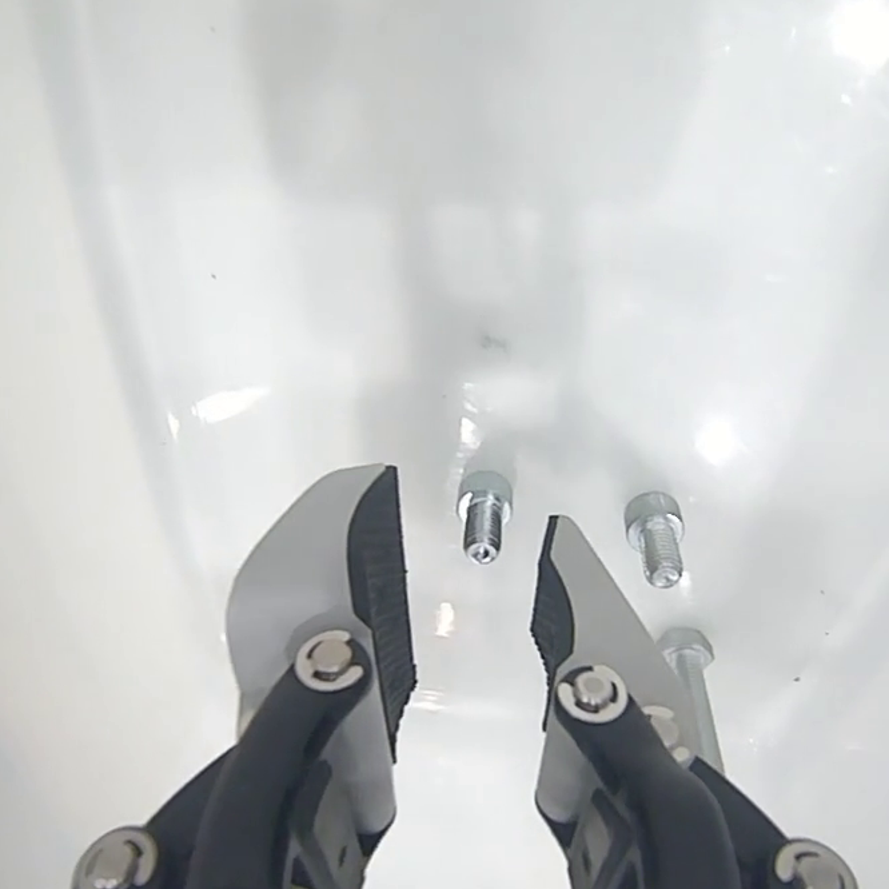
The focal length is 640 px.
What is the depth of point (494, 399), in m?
0.134
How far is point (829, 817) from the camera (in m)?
0.225
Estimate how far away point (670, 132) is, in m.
0.102
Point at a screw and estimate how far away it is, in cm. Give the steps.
Location: (652, 513)
Edges: (654, 491), (654, 586)
Size in the image = 586 − 491 = 95 px
Physical size ≈ 2.2 cm
Depth = focal length × physical size / size in the image = 640 × 2.2 / 95 = 14.8 cm
